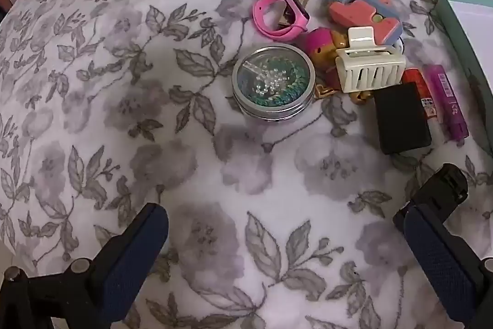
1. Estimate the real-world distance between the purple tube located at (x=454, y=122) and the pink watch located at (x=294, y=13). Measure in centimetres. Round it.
Close to 19 centimetres.
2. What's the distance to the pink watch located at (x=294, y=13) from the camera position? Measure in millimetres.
Close to 268 millimetres.
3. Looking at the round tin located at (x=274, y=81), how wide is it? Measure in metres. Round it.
It's about 0.07 metres across.
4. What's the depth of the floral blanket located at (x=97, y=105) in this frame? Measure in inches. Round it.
Around 10 inches.
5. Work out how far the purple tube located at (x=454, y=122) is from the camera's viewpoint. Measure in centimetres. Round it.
Somewhere near 23 centimetres.
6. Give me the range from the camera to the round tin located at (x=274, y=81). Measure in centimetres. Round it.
Roughly 23 centimetres.
